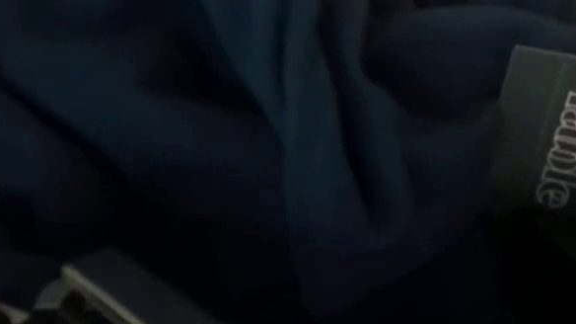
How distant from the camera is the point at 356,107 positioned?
0.408ft

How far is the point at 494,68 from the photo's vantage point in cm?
13.3

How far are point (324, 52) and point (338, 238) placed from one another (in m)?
0.031

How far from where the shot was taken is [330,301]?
0.126 metres

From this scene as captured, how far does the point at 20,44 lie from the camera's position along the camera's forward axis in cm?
11.9

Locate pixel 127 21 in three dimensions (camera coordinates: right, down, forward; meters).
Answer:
(-0.028, -0.024, 0.122)

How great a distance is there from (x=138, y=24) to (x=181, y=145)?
23 millimetres

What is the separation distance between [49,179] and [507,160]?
3.16 inches

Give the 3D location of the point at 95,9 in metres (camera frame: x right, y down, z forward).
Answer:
(-0.033, -0.026, 0.120)

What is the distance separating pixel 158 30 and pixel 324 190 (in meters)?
0.040

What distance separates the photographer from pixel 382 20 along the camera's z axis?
0.133 meters

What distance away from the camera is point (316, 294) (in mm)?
125

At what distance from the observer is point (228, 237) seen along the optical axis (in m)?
0.126

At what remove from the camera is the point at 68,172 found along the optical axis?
11.9 cm

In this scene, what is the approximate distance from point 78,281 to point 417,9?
0.078 meters

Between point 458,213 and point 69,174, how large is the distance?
6.8 cm

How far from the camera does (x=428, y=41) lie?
131 millimetres

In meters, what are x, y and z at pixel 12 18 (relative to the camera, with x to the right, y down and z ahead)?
(-0.047, -0.025, 0.119)
